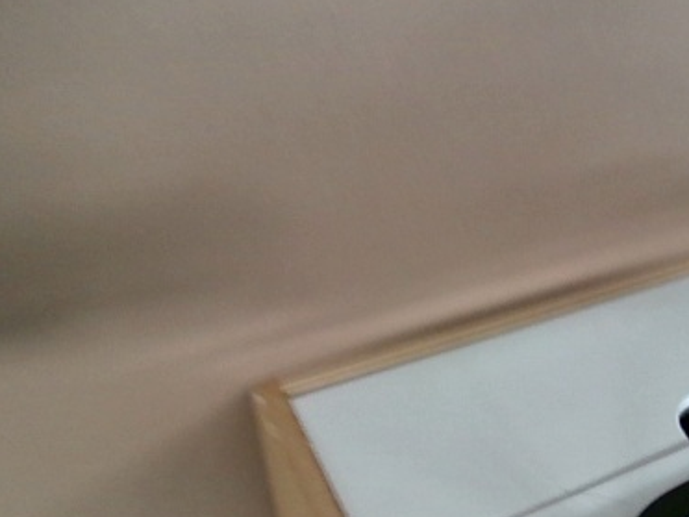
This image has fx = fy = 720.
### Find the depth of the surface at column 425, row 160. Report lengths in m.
The range from the camera to the surface at column 425, row 160 is 0.304 meters.

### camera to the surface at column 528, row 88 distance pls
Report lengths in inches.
The camera sees the surface at column 528, row 88 at a depth of 12.0 inches.

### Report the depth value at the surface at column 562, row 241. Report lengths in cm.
From where the picture was taken, the surface at column 562, row 241 is about 35.8 centimeters away.

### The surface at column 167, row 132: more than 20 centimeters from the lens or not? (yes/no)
Yes.

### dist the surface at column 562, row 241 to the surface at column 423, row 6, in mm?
distance from the surface at column 562, row 241 to the surface at column 423, row 6 is roughly 146 millimeters

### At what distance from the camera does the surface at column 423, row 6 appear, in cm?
The depth of the surface at column 423, row 6 is 27.1 centimeters.

